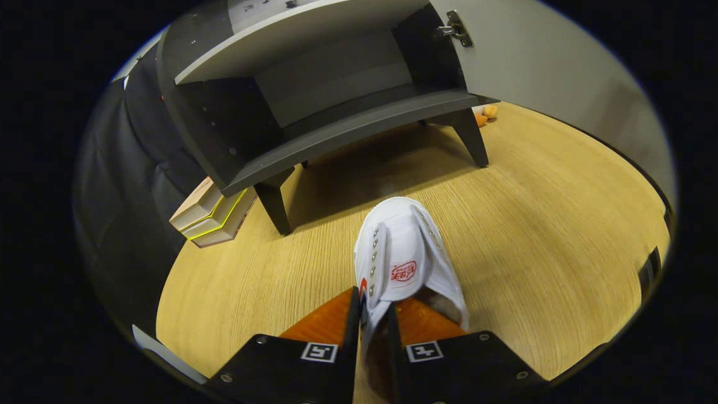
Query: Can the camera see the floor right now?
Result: Yes.
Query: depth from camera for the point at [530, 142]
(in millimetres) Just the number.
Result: 249
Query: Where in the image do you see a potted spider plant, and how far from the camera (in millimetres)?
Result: Not in frame.
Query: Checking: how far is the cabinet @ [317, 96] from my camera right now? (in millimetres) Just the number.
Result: 380
